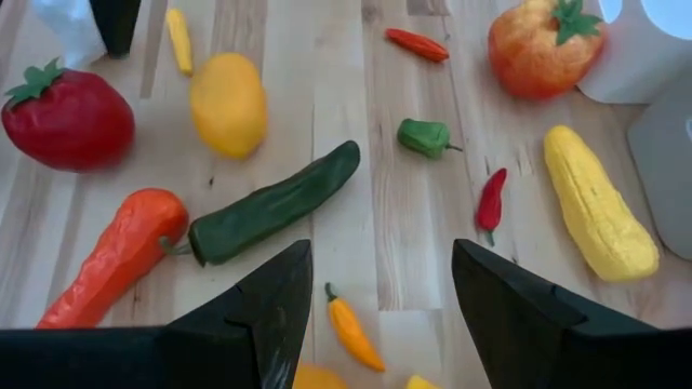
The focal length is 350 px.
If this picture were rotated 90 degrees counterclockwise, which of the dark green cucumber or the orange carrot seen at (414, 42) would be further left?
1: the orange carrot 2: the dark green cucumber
1
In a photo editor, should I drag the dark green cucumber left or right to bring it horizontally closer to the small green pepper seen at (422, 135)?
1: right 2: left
1
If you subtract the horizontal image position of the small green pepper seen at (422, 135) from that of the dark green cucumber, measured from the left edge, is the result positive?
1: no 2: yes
1
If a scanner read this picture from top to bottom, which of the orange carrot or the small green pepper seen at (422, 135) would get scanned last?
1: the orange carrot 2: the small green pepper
2
